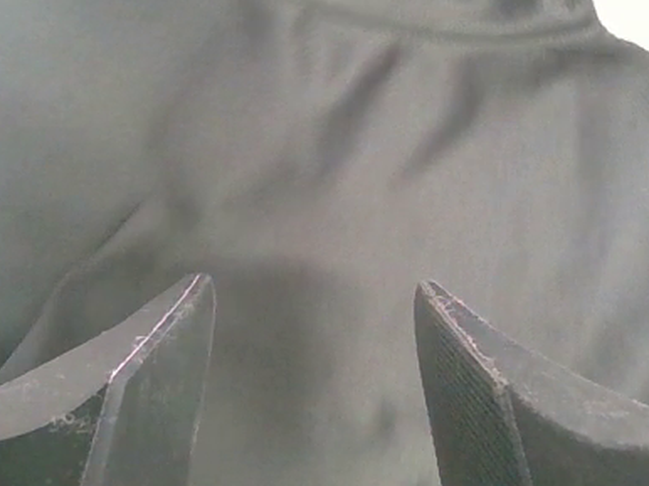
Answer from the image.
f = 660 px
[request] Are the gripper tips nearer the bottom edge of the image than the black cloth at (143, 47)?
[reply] Yes.
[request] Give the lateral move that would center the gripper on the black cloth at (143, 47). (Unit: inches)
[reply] 1.8 inches left.
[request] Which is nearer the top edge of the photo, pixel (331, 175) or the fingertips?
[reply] Pixel (331, 175).
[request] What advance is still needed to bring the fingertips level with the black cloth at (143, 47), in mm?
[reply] About 67 millimetres.
